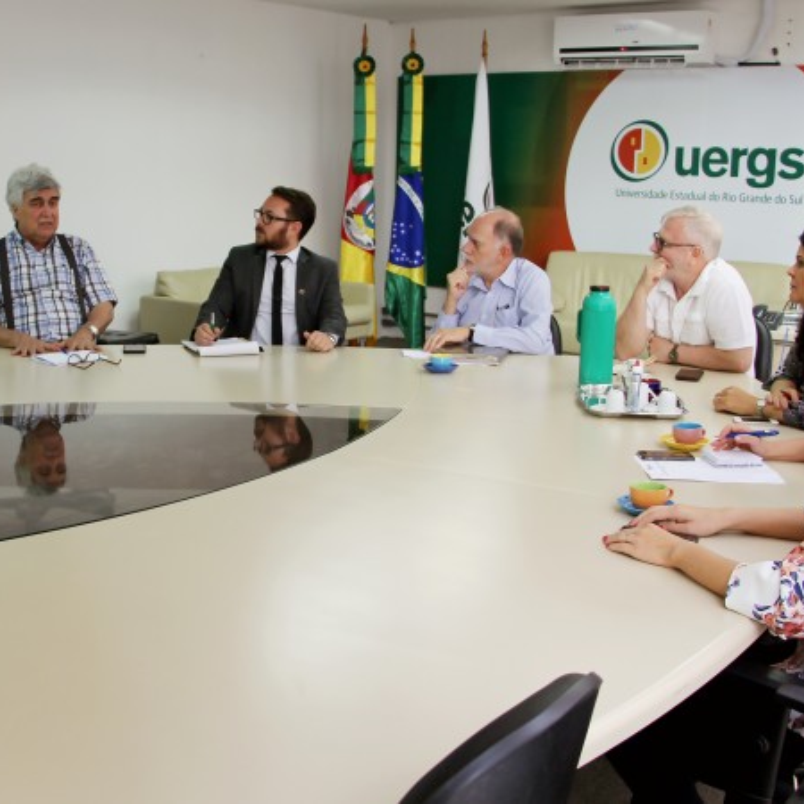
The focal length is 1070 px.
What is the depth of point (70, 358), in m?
3.848
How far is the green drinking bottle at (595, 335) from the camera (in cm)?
316.6
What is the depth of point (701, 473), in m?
2.484
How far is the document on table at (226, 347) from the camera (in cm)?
393.0
